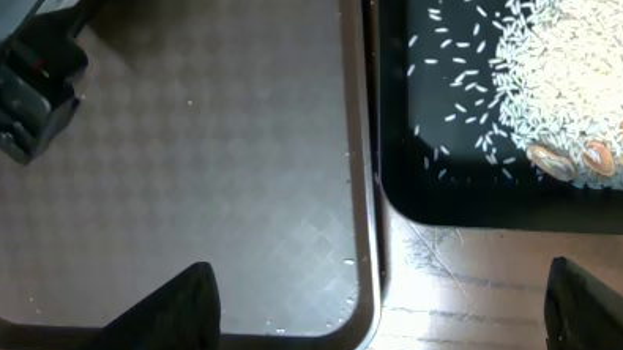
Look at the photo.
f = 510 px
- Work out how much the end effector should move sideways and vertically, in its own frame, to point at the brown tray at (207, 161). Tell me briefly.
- You'd move 9.8 cm left and 7.7 cm down.
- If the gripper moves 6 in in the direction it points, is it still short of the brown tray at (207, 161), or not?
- Yes.
